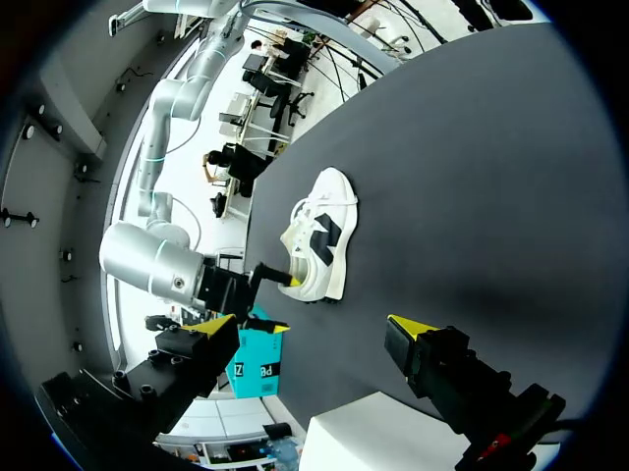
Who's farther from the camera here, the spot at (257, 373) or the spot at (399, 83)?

spot at (257, 373)

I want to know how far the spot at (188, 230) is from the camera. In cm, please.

286.0

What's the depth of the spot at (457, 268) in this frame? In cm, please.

22.5

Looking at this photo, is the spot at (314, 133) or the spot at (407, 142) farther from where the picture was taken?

spot at (314, 133)

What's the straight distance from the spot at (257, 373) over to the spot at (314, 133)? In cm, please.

82.4

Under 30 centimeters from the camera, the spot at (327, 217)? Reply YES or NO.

NO

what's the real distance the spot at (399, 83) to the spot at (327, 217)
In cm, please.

34.8

